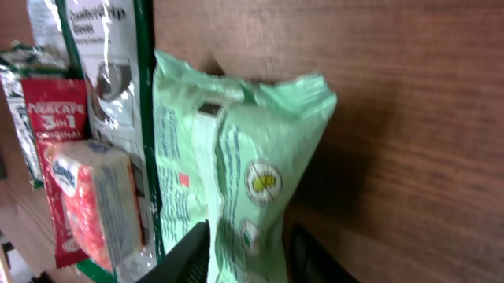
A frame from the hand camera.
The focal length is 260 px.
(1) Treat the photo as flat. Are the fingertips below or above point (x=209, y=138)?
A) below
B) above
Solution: A
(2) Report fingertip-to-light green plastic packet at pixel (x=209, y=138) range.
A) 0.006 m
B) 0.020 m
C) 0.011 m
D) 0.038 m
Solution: D
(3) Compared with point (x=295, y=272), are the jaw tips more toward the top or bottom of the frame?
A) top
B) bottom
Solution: A
